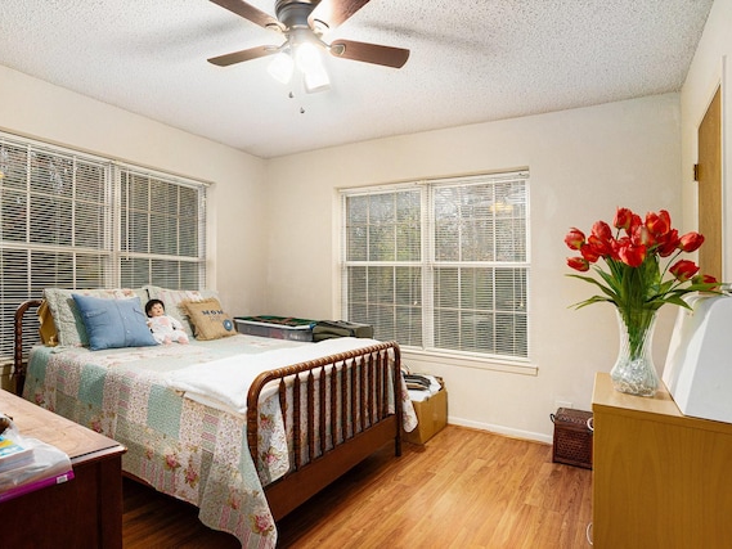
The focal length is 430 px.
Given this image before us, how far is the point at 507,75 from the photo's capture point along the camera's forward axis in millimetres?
2745

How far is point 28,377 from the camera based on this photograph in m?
2.66

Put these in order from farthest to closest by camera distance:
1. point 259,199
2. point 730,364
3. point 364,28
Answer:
point 259,199
point 364,28
point 730,364

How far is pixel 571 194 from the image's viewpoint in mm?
3276

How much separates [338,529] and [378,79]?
2.62 m

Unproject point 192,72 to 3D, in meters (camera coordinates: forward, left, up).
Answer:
(2.71, 1.10, 1.28)

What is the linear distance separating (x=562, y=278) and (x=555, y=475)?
4.52 ft

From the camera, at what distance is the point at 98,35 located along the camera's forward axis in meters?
2.28

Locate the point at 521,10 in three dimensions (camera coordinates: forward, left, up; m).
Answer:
(2.07, -0.73, 1.25)

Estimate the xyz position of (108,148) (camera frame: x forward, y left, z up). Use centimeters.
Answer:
(319, 193, 94)

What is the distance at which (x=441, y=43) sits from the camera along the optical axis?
2366 millimetres

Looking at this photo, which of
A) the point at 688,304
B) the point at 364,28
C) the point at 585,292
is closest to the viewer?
the point at 688,304

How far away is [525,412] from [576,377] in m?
0.48

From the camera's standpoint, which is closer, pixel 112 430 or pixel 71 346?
pixel 112 430

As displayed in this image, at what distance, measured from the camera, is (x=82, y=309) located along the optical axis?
2730mm

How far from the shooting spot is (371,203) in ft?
13.8

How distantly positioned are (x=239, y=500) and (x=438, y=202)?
113 inches

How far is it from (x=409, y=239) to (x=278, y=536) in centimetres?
263

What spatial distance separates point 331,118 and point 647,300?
9.19ft

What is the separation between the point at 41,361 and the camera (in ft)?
8.52

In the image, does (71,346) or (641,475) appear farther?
(71,346)

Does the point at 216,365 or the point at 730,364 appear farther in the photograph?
the point at 216,365

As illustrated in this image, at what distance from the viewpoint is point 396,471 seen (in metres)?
2.77
